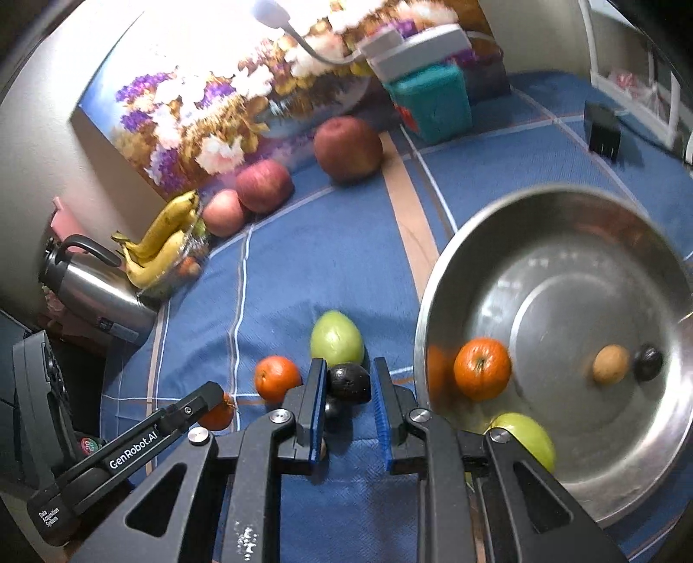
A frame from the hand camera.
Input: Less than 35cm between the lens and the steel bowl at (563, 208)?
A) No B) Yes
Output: B) Yes
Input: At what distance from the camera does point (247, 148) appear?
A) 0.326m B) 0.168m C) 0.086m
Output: A) 0.326m
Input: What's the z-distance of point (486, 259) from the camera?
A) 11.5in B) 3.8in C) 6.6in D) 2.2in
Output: C) 6.6in
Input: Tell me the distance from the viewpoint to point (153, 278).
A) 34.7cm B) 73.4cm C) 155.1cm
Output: A) 34.7cm
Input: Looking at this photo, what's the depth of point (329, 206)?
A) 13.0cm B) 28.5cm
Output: B) 28.5cm
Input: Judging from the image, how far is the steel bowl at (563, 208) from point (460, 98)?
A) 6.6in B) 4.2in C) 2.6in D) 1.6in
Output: A) 6.6in
